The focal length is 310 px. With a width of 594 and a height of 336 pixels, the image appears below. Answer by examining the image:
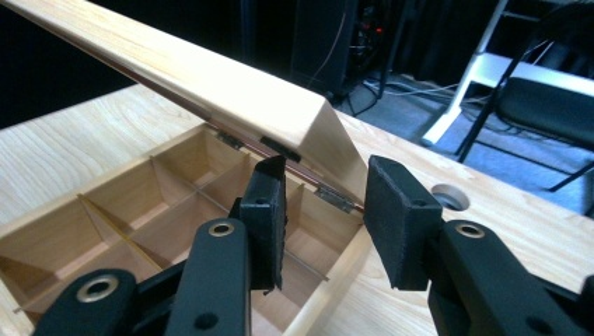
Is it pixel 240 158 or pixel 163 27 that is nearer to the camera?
pixel 240 158

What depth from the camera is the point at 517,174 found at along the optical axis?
1.418 m

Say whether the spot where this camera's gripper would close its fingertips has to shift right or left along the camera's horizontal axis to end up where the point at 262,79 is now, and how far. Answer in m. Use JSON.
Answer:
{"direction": "left", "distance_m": 0.017}

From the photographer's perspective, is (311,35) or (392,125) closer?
(311,35)

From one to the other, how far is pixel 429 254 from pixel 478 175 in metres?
0.438

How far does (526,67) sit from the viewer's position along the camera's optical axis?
4.745ft

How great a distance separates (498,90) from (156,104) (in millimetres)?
1062

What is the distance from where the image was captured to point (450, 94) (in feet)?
6.398

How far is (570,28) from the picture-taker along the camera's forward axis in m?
0.864

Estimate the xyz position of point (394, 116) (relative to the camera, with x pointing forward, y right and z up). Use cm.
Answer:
(174.4, 56.0, 29.1)

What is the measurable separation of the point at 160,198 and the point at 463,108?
1935mm

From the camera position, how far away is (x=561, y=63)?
1616 mm

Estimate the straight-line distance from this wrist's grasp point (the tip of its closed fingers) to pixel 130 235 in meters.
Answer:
0.189

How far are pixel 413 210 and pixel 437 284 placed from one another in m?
0.017

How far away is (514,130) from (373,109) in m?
0.804

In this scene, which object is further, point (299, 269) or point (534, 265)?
point (534, 265)

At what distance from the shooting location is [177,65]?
0.269 ft

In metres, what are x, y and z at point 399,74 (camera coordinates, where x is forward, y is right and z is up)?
(2.129, 0.725, 0.651)

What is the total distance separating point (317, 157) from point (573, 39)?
1.184 m

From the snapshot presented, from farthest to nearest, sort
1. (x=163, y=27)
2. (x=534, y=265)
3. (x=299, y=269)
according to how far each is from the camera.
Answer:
(x=163, y=27)
(x=534, y=265)
(x=299, y=269)

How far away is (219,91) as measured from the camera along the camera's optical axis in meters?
0.078

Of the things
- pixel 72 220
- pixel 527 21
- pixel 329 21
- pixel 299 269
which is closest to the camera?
pixel 299 269

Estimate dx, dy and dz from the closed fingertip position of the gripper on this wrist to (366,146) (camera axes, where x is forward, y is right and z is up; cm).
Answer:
(36.1, 10.0, 4.0)

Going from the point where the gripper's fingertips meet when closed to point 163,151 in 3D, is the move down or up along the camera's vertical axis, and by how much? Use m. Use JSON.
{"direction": "up", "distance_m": 0.023}

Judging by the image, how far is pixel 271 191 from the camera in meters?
0.077

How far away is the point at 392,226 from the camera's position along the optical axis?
0.080 metres

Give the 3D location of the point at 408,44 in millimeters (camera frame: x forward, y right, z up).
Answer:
(1982, 731, 809)
